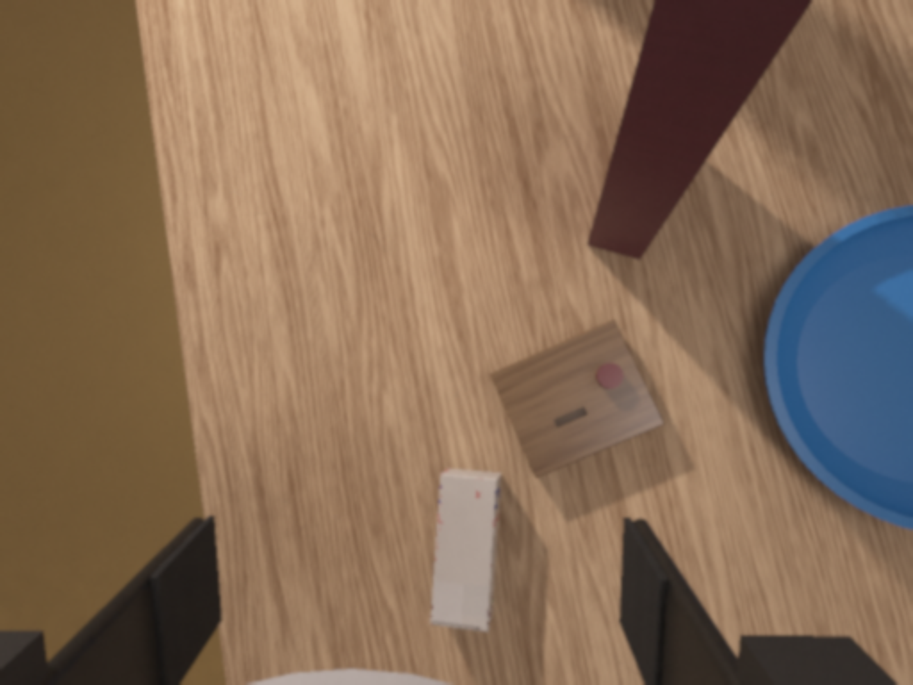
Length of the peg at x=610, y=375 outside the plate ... 0.7 centimetres
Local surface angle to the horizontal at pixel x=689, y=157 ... 90°
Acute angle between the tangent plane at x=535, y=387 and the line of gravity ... 90°
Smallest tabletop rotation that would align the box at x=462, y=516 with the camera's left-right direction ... 86°
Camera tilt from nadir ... 10°
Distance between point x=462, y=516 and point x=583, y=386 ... 8.1 centimetres
